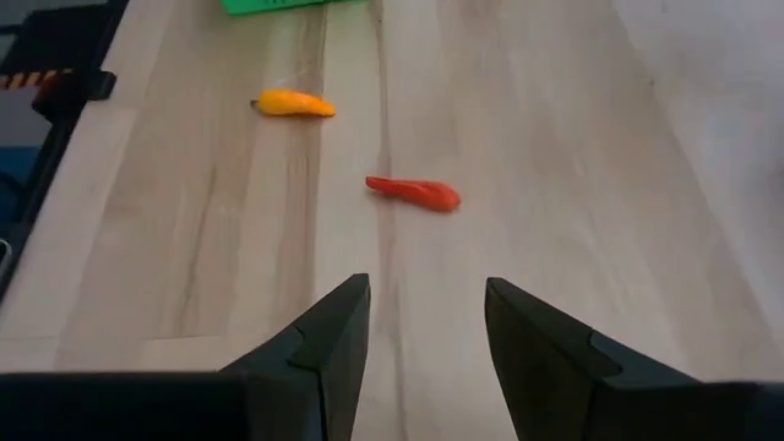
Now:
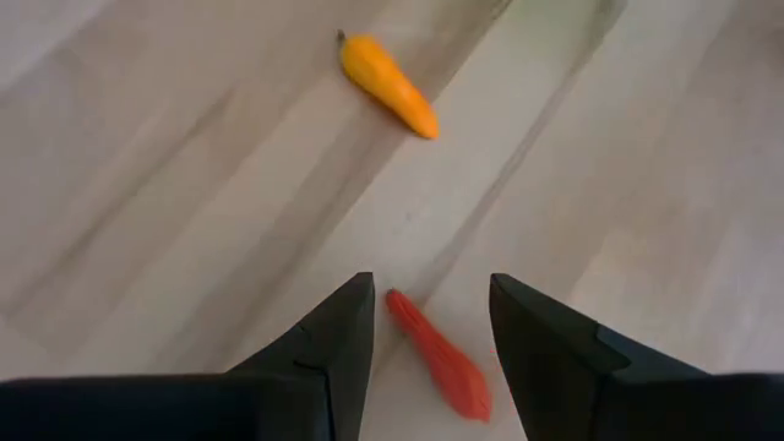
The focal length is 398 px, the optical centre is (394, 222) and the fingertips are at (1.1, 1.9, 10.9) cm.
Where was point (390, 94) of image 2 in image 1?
[298, 107]
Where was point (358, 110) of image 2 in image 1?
[288, 126]
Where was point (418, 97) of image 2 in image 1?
[312, 98]
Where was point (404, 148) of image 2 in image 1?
[325, 127]
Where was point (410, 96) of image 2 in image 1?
[308, 100]
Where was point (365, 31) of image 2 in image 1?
[263, 88]
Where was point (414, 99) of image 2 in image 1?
[311, 100]
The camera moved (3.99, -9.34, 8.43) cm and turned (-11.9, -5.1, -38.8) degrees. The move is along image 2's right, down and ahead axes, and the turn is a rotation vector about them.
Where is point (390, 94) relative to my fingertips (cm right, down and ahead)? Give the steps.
Match in image 1: (298, 107)
Lens distortion: small
Corrected for the turn = (298, 107) rotated by (11.9, 5.1, 38.8) degrees = (454, -10)
Parallax in y = -10 - 94 = -104 px
Pixels from centre = -10 - 222 = -232 px
Depth = (focal length · move down - pixels from centre · move ahead) / parallax = (398 · (-9.34) - (-232) · 8.43) / (-104) = (-3717.32 - (-1955.76)) / (-104) = -1761.56 / (-104) = 16.9 cm
Right of the camera = (x - centre x) · depth / focal length = (390 - 394) · 16.9 / 398 = -0.2 cm
Down from the camera = (y - centre y) · depth / focal length = (94 - 222) · 16.9 / 398 = -5.4 cm
From the fingertips = (right, down, depth) - fingertips = (-0.2, -5.4, 16.9) - (1.1, 1.9, 10.9) = (-1.3, -7.3, 6.0) cm
Between the fingers? no
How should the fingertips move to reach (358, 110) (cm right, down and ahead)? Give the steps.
Match in image 1: (288, 126)
Lens distortion: small
Corrected for the turn = (288, 126) rotated by (11.9, 5.1, 38.8) degrees = (433, 2)
Parallax in y = 2 - 110 = -108 px
Pixels from centre = 2 - 222 = -220 px
Depth = (focal length · move down - pixels from centre · move ahead) / parallax = (398 · (-9.34) - (-220) · 8.43) / (-108) = (-3717.32 - (-1854.6)) / (-108) = -1862.72 / (-108) = 17.2 cm
Right of the camera = (x - centre x) · depth / focal length = (358 - 394) · 17.2 / 398 = -1.6 cm
Down from the camera = (y - centre y) · depth / focal length = (110 - 222) · 17.2 / 398 = -4.8 cm
From the fingertips = (right, down, depth) - fingertips = (-1.6, -4.8, 17.2) - (1.1, 1.9, 10.9) = (-2.7, -6.7, 6.3) cm
Between the fingers? no
